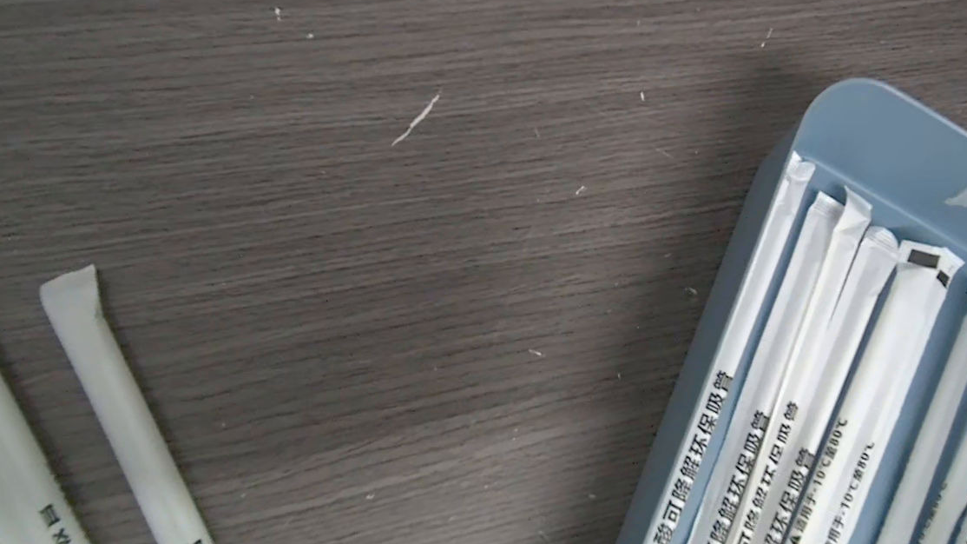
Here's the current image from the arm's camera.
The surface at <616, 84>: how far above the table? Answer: ~0.0 centimetres
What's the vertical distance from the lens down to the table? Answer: ~19.6 centimetres
